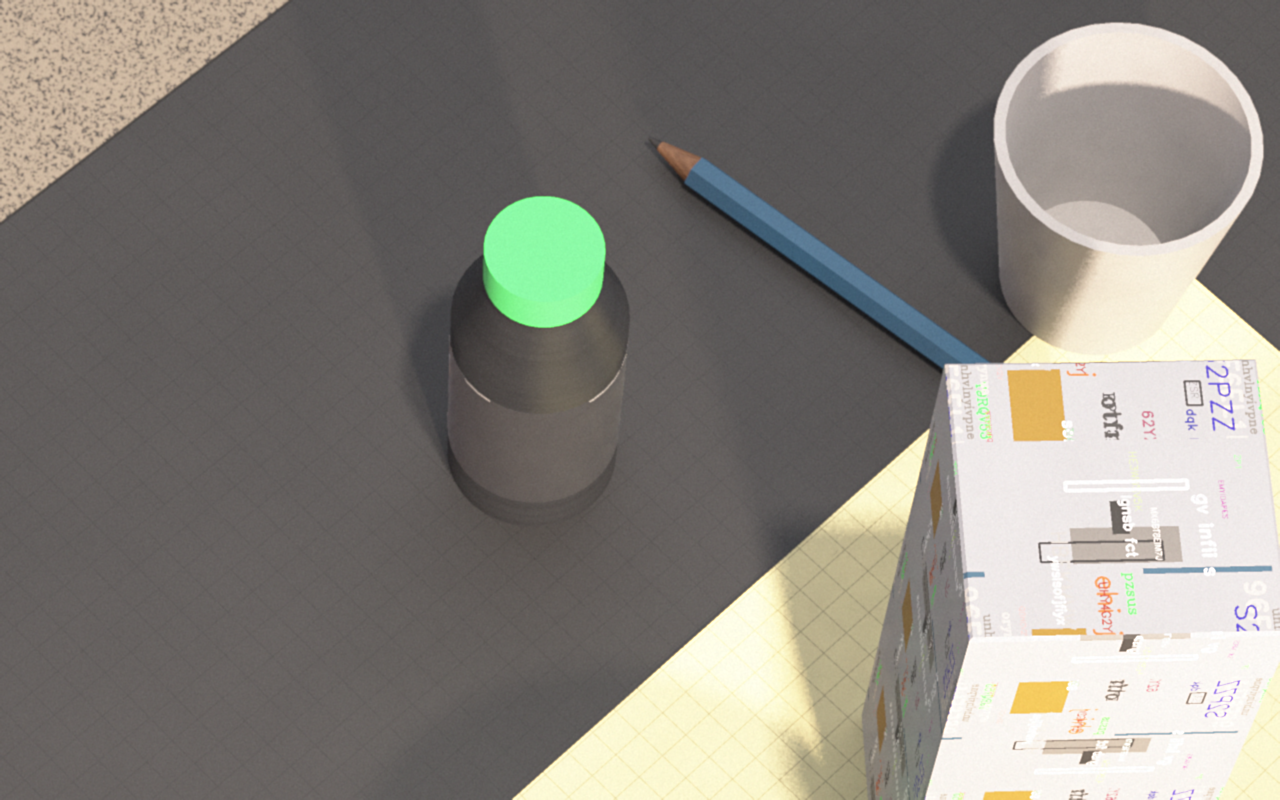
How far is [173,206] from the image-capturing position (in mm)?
1232

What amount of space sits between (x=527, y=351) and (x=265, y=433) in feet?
0.375

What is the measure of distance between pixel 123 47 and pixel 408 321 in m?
0.876

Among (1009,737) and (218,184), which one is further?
(218,184)

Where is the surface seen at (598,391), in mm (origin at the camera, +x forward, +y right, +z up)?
(1136, -11, 2)

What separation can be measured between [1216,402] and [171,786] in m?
0.313

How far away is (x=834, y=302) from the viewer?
4.032 feet

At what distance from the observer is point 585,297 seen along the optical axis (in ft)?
3.623

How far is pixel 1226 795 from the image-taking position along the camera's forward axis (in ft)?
3.826

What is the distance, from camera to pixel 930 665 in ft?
3.377

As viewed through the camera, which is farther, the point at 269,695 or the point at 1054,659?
the point at 269,695

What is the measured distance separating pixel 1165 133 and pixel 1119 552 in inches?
10.27

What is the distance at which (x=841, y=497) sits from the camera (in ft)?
3.941

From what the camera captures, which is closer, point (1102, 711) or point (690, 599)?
point (1102, 711)

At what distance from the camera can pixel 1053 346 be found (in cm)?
122.5

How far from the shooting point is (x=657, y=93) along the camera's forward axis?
1257 millimetres

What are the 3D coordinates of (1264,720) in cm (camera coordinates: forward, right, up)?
(117.7, 16.5, -8.5)

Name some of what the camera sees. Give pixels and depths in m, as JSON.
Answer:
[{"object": "pencil", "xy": [818, 258], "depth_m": 1.224}]
